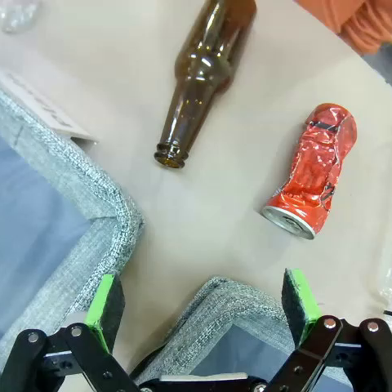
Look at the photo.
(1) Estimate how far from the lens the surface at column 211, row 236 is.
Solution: 10.1 inches, roughly.
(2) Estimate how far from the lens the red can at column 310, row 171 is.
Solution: 9.4 inches, roughly.
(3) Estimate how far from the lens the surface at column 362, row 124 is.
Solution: 11.9 inches, roughly.
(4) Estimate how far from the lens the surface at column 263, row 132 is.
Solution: 11.0 inches, roughly.
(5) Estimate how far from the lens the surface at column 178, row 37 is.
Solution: 11.2 inches, roughly.
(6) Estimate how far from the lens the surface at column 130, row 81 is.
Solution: 10.6 inches, roughly.
